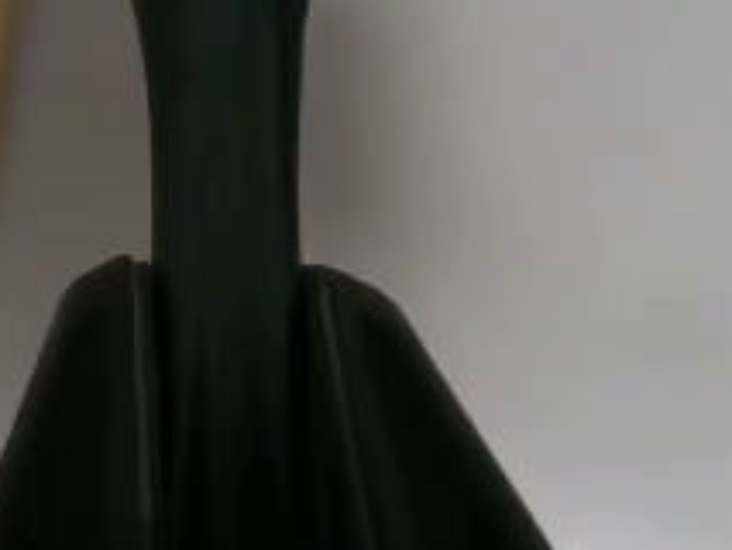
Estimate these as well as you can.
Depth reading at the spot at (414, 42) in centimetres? Approx. 22.7 cm
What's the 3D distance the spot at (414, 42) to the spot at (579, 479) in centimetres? Approx. 9.5 cm
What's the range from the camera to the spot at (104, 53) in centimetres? Approx. 20.9 cm
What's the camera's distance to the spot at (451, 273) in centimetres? Approx. 23.3 cm
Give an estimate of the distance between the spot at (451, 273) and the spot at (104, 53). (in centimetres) Approx. 8.2 cm
